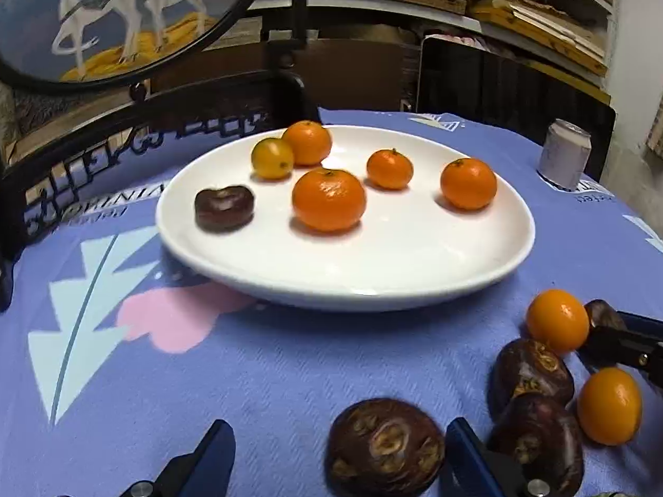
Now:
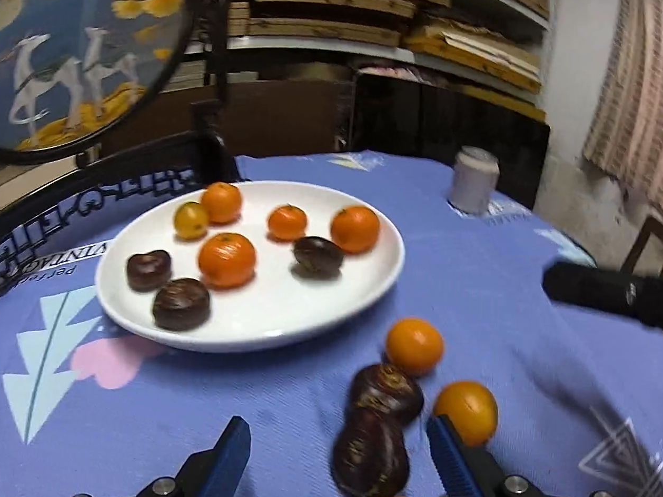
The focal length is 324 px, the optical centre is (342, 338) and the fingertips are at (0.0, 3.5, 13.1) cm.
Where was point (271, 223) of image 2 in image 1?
[371, 168]
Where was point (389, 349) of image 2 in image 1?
[534, 324]
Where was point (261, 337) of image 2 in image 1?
[387, 294]
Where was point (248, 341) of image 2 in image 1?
[370, 298]
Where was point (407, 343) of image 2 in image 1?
[556, 317]
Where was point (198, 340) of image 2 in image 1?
[305, 291]
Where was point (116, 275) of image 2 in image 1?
[183, 211]
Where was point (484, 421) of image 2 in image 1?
[631, 416]
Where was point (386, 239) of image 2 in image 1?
[504, 199]
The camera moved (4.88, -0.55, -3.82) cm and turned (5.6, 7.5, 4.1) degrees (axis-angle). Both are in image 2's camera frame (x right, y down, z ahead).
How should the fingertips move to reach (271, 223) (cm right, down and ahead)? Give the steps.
Same point in image 1: (371, 168)
Lens distortion: too large to triangulate
Depth by eye: about 27.9 cm
Right of the camera: about -6.5 cm
Down from the camera: about -10.5 cm
Offset = (right, down, depth) - fingertips = (-6.5, -10.5, 27.9) - (0.0, 3.5, 13.1) = (-6.5, -14.0, 14.8) cm
Would the fingertips close on that exact spot? no
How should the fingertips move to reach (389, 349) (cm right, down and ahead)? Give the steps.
Same point in image 1: (534, 324)
Lens distortion: too large to triangulate
Depth by eye: about 19.3 cm
Right of the camera = (x - centre x) * depth / focal length = (389 - 342) * 19.3 / 324 = 2.8 cm
Down from the camera = (y - centre y) * depth / focal length = (349 - 338) * 19.3 / 324 = 0.7 cm
Offset = (right, down, depth) - fingertips = (2.8, 0.7, 19.3) - (0.0, 3.5, 13.1) = (2.8, -2.8, 6.2) cm
Would the fingertips close on that exact spot? no
